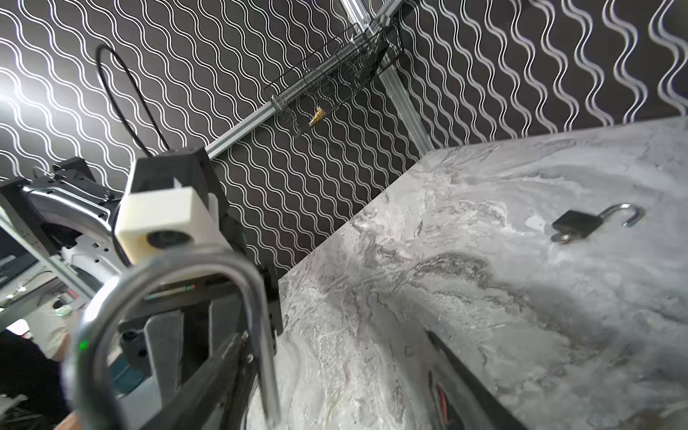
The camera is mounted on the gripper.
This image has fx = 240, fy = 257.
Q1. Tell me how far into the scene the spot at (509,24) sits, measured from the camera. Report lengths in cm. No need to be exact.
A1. Approximately 46 centimetres.

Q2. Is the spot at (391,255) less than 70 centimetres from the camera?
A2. Yes.

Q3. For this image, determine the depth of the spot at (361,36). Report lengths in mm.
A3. Approximately 725 millimetres.

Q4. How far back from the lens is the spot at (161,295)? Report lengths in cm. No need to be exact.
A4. Approximately 16 centimetres.

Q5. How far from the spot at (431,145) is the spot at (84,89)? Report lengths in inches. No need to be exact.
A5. Approximately 39 inches.

